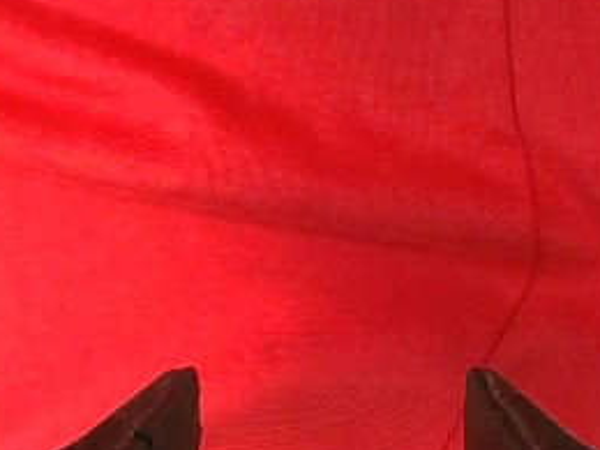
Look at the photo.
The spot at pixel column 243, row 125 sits 0.197 meters from the camera.
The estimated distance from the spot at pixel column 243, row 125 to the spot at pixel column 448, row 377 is 0.071 meters.
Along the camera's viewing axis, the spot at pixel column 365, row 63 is 0.188 meters out.
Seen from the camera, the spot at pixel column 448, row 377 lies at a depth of 0.197 meters.
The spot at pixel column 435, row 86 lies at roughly 0.183 meters from the camera.
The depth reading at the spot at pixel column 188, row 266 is 0.212 meters.
